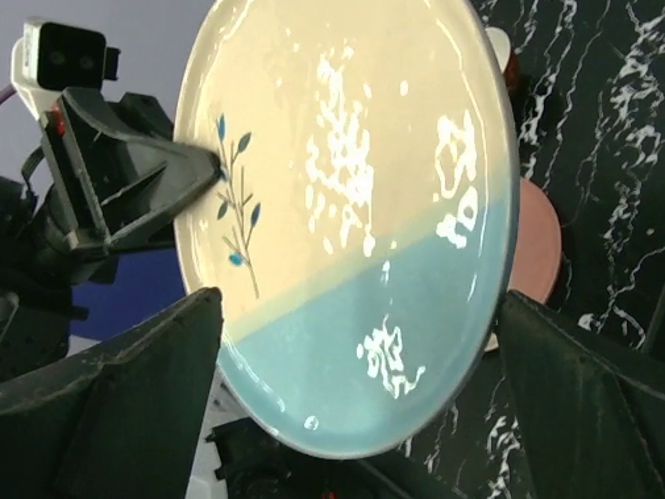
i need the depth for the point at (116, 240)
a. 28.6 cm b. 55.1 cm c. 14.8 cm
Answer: a. 28.6 cm
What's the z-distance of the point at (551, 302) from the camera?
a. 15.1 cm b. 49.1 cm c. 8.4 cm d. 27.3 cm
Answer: b. 49.1 cm
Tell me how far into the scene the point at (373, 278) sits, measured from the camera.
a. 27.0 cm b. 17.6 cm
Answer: b. 17.6 cm
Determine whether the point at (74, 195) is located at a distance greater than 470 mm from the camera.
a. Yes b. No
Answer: b. No
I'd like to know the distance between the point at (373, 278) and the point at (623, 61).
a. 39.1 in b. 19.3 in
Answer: b. 19.3 in
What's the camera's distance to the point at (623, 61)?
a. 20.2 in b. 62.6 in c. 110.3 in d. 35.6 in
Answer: a. 20.2 in
